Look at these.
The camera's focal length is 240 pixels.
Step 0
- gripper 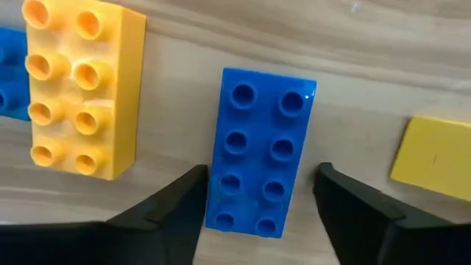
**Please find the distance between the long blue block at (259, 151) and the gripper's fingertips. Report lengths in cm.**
2.6

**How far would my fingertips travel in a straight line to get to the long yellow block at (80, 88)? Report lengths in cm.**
7.9

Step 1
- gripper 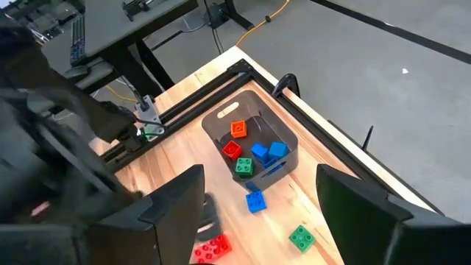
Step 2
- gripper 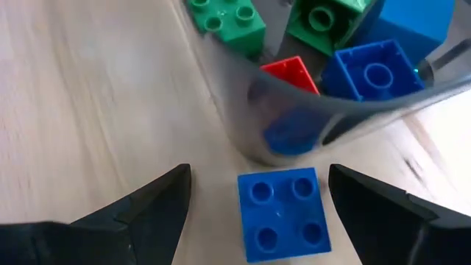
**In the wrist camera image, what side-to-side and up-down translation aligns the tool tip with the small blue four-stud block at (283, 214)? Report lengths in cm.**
right 0.6; down 0.3

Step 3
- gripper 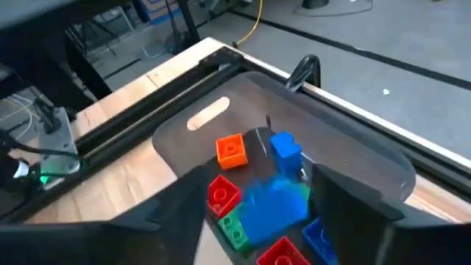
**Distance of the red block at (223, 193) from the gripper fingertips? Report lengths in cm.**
13.8

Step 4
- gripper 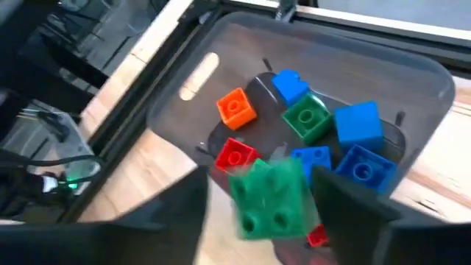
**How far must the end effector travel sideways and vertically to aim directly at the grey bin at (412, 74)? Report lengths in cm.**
right 14.2; up 3.1

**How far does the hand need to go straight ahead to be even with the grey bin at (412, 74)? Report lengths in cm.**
11.9

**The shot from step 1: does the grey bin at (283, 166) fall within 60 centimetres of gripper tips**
Yes.

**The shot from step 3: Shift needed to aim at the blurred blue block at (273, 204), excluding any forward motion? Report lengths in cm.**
right 2.0; down 7.7

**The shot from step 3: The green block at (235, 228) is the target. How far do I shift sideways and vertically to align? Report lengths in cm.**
left 1.5; down 9.3

